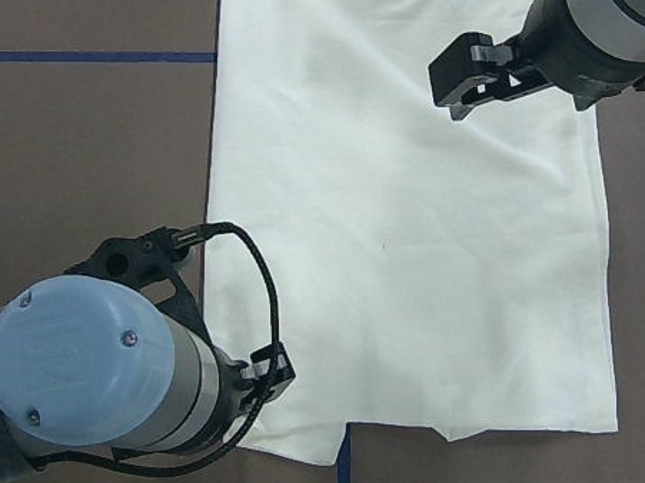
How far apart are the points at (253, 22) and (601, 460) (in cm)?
47.3
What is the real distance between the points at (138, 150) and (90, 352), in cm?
43.3
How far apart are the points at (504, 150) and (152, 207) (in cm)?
30.4
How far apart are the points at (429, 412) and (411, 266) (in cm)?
12.0
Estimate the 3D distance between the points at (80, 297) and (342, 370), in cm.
35.1
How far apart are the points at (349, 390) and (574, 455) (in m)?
0.183
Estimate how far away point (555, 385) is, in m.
0.789
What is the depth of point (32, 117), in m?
0.878
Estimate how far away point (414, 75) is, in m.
0.884
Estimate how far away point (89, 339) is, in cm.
45.2
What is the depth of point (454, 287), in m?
0.817
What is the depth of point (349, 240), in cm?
82.9
